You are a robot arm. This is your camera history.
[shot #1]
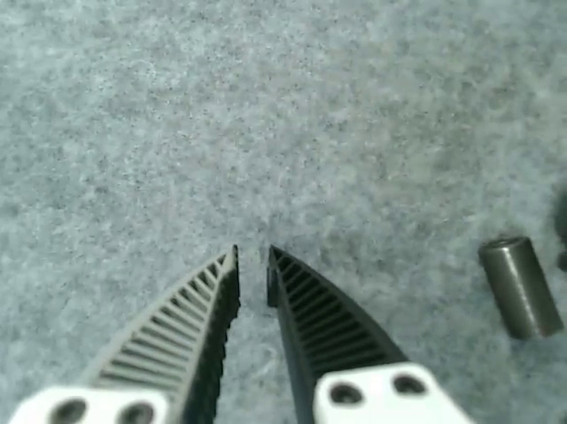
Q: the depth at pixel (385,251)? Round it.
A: It's 16 centimetres away.
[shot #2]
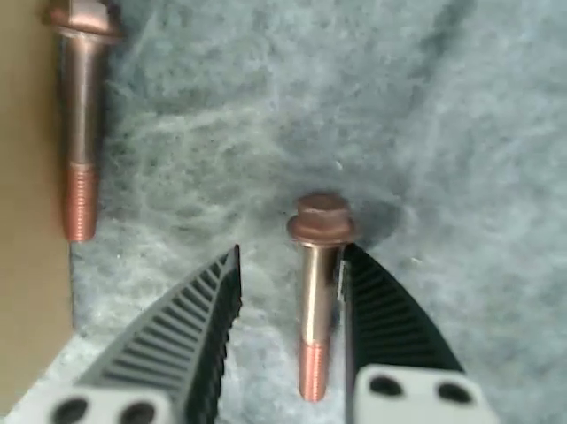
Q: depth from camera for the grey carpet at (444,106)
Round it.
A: I'd say 11 centimetres.
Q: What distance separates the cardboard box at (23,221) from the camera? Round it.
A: Its depth is about 13 centimetres.
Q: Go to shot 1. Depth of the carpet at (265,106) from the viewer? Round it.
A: Its depth is about 17 centimetres.
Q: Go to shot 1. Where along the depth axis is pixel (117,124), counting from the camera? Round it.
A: 17 centimetres, roughly.
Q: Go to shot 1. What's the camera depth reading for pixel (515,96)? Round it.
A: Pixel (515,96) sits about 17 centimetres away.
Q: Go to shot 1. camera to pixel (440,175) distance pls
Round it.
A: Approximately 17 centimetres.
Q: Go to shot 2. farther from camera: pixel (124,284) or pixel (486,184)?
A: Pixel (124,284) is the farther one.
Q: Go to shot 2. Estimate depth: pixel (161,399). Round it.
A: Roughly 7 centimetres from the viewpoint.
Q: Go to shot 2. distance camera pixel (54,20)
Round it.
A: Roughly 11 centimetres.
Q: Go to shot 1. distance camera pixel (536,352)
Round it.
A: It's about 16 centimetres away.
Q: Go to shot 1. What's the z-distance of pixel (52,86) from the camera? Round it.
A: The depth is 17 centimetres.
